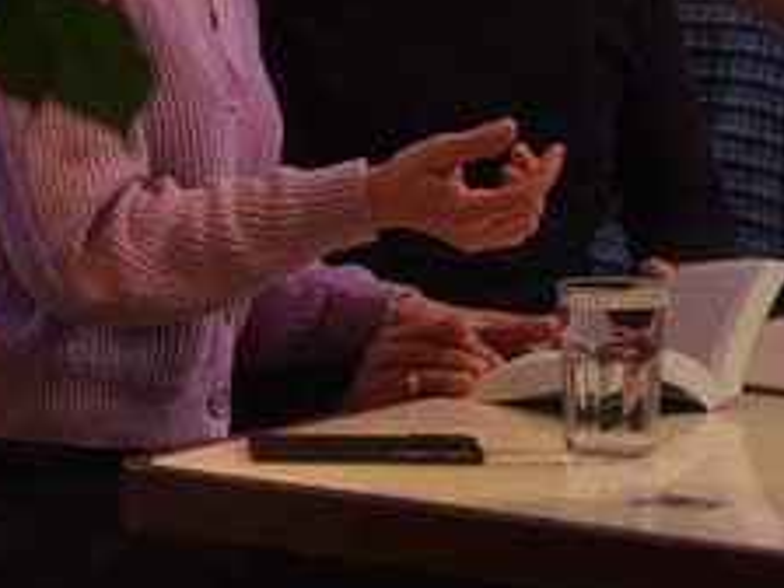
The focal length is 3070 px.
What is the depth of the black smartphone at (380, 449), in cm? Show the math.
Opposite edges: (248, 449), (484, 449)
Actual size across the view ≈ 16.7 cm
Apparent size = 484 - 248 = 236 px
Distance = focal length × actual size / apparent size = 3070 × 16.7 / 236 = 217.2 cm
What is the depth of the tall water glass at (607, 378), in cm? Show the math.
Opposite edges: (614, 278), (610, 457)
Actual size across the view ≈ 12.7 cm
Apparent size = √((614 - 610)² + (457 - 278)²) = 179 px
Distance = focal length × actual size / apparent size = 3070 × 12.7 / 179 = 217.8 cm
